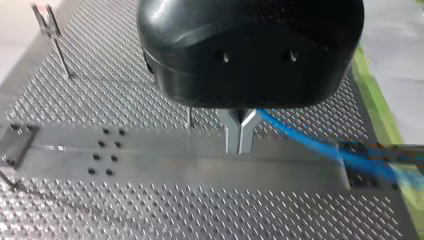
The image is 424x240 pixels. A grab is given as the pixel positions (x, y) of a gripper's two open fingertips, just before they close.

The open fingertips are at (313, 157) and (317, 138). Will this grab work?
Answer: Yes

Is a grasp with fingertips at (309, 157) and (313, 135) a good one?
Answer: Yes

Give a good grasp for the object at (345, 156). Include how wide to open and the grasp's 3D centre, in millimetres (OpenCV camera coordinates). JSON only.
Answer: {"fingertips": [[292, 151], [326, 141]], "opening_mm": 75, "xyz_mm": [182, 38, 581]}

